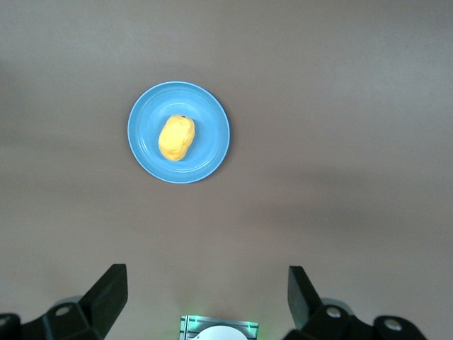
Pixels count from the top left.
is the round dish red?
No, it's blue.
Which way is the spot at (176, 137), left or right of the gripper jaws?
left
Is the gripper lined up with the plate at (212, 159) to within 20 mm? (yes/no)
no
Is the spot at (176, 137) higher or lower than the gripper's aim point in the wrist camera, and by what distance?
up 81 mm
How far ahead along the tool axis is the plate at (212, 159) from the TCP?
about 397 mm
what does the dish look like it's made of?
It looks like smooth plastic, though glazed ceramic is possible.
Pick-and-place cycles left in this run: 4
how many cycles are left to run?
4 cycles
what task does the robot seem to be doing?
Probably picking up the item from the dish or having just placed it there, but one frame doesn't settle which.
